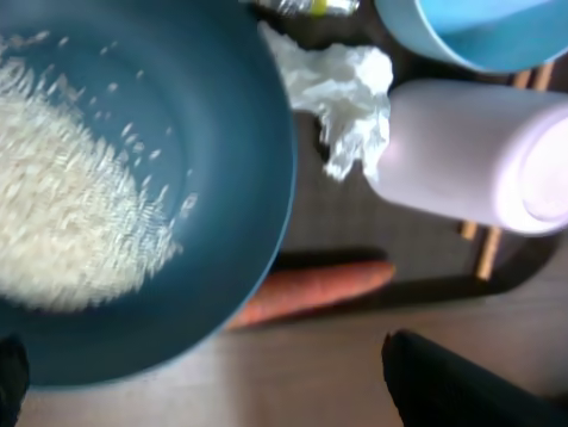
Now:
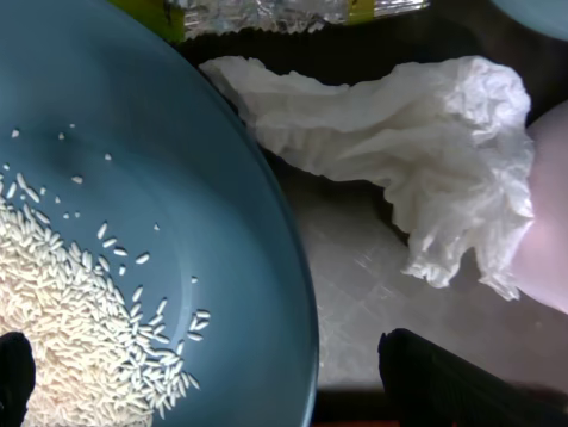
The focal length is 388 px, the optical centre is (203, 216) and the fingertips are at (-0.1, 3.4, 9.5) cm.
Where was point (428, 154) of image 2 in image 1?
[345, 98]
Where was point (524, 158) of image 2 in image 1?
[389, 106]
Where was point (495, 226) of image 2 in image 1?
[372, 142]
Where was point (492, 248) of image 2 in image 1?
[370, 154]
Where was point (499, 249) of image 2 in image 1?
[373, 155]
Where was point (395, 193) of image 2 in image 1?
[327, 118]
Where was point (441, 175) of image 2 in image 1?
[350, 110]
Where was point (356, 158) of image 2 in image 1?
[311, 95]
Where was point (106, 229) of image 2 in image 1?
[130, 128]
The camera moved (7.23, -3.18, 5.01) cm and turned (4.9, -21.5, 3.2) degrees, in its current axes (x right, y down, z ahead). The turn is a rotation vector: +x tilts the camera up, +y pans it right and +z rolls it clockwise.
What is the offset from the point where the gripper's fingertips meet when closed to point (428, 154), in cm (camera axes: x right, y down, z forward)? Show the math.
Match in image 1: (345, 98)
Lens distortion: small
With the camera's turn undone = (345, 98) rotated by (-4.9, 21.5, -3.2) degrees = (532, 96)
Shift in x = 532 - 428 = 104 px
Pixels from centre = 532 - 203 = 329 px
Depth = (focal length * move right - pixels from centre * move ahead) / shift = (388 * 7.23 - 329 * 5.01) / 104 = (2805.24 - 1648.29) / 104 = 1156.95 / 104 = 11.1 cm
Right of the camera = (x - centre x) * depth / focal length = (428 - 203) * 11.1 / 388 = 6.4 cm
Down from the camera = (y - centre y) * depth / focal length = (154 - 216) * 11.1 / 388 = -1.8 cm
Offset = (right, down, depth) - fingertips = (6.4, -1.8, 11.1) - (-0.1, 3.4, 9.5) = (6.5, -5.2, 1.6) cm
Between the fingers? no
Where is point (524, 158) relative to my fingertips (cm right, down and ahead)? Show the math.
Match in image 1: (389, 106)
Lens distortion: small
With the camera's turn undone = (389, 106) rotated by (-4.9, 21.5, -3.2) degrees = (603, 95)
Shift in x = 603 - 524 = 79 px
Pixels from centre = 603 - 203 = 400 px
Depth = (focal length * move right - pixels from centre * move ahead) / shift = (388 * 7.23 - 400 * 5.01) / 79 = (2805.24 - 2004) / 79 = 801.24 / 79 = 10.1 cm
Right of the camera ≈ 8.5 cm
Down from the camera ≈ -1.6 cm
Offset = (right, down, depth) - fingertips = (8.5, -1.6, 10.1) - (-0.1, 3.4, 9.5) = (8.6, -5.0, 0.6) cm
Between the fingers? no
